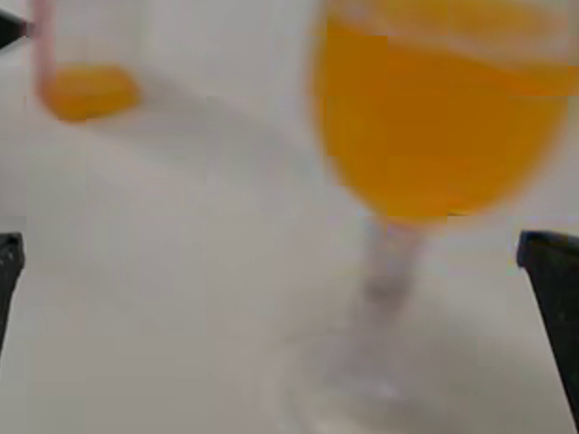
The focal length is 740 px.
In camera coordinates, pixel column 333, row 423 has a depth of 10.1 in.
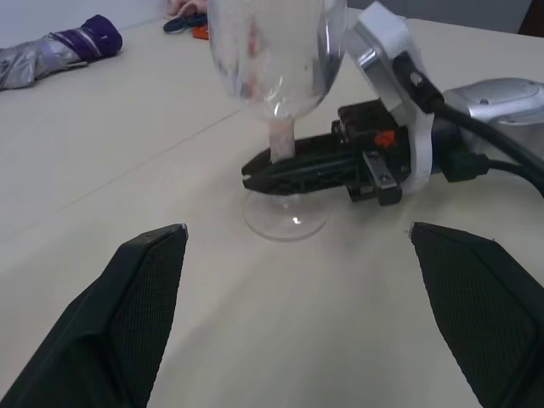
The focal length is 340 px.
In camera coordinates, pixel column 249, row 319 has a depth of 7.7 in.
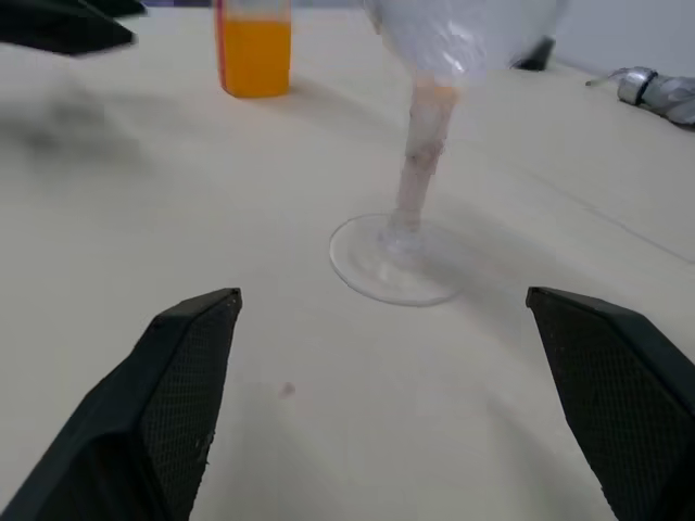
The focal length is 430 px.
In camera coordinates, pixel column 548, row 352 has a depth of 3.7 in.
